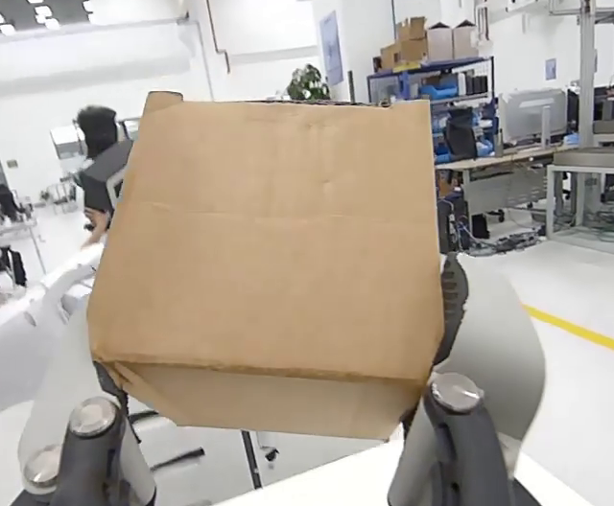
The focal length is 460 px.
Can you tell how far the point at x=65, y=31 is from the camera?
6.24 metres.

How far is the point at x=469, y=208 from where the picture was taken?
3.90 metres.

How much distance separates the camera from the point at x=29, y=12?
6.14 metres.

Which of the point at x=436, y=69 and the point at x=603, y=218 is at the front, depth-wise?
The point at x=603, y=218.

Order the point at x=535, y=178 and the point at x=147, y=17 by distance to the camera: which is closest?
The point at x=535, y=178.

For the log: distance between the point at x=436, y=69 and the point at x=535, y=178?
1.82 metres.

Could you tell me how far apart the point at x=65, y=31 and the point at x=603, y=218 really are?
6.71 metres.

